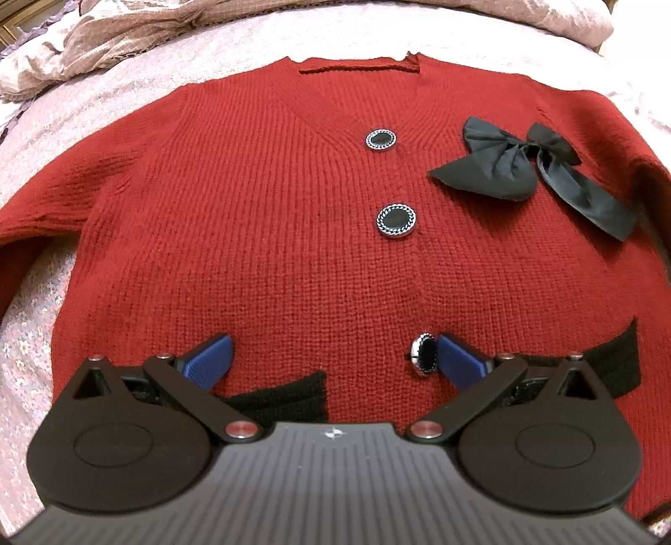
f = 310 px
Input: Please report the distance between the lens and the black bow near (520,167).
Output: 7.5 inches.
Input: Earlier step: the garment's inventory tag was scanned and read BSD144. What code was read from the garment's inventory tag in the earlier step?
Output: BSD144
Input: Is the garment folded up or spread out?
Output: The garment is spread out flat.
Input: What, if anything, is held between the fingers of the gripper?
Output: Nothing appears to be held
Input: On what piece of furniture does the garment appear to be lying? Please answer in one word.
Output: Bed
